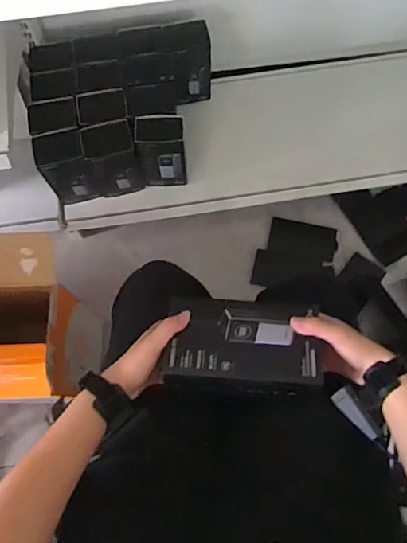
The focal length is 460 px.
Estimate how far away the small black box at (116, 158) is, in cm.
99.9
